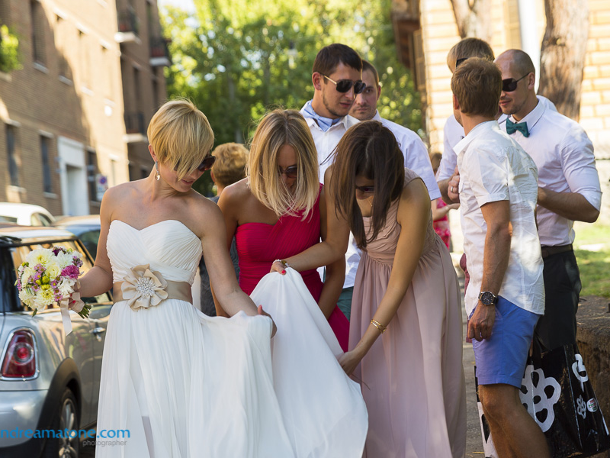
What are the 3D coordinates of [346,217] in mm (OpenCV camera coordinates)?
(194, -52, 3923)

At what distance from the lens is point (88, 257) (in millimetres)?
7370

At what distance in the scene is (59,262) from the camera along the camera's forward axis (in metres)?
3.90

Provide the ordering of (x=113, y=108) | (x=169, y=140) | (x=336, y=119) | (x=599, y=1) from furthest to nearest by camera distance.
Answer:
(x=113, y=108) → (x=599, y=1) → (x=336, y=119) → (x=169, y=140)

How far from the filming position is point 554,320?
4404 millimetres

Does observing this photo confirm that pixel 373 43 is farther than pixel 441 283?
Yes

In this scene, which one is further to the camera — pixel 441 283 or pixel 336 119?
pixel 336 119

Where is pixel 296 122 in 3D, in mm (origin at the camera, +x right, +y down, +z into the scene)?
(-40, -524, 4137)

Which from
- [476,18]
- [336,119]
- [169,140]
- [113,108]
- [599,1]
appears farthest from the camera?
[113,108]

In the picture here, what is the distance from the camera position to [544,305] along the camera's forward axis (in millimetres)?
4116

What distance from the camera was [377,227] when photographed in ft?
12.7

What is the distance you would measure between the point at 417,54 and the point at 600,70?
36.0 ft

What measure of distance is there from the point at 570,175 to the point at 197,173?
6.68 ft

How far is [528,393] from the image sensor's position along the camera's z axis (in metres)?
4.31

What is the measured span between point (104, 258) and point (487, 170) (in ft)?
6.27

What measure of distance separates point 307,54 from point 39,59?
68.6ft

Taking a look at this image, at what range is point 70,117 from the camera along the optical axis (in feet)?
103

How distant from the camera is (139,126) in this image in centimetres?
3973

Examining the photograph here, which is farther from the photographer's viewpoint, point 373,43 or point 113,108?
point 373,43

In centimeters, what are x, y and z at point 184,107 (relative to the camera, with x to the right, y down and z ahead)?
(-56, -56, 385)

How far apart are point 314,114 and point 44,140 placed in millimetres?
25369

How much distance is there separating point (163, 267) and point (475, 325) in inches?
59.4

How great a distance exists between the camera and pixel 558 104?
924 centimetres
